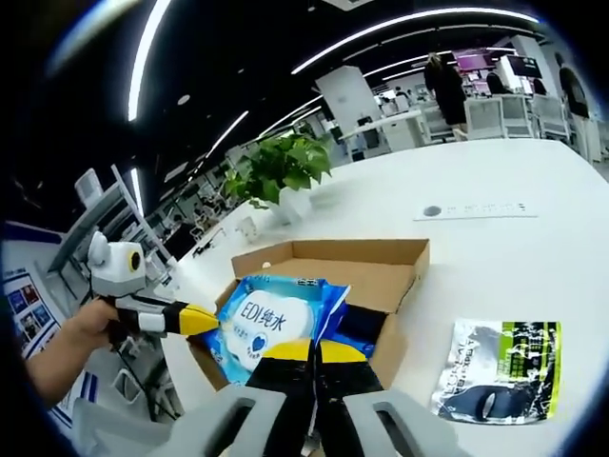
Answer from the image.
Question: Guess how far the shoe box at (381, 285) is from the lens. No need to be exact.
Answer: Its depth is about 9 in.

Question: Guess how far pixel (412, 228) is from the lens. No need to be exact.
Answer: Its depth is about 14 in.

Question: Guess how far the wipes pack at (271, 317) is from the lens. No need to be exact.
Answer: Its depth is about 6 in.

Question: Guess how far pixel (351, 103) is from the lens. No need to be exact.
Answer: Its depth is about 172 in.

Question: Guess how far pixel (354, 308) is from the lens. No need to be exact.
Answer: Its depth is about 7 in.

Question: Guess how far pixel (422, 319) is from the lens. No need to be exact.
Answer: Its depth is about 9 in.

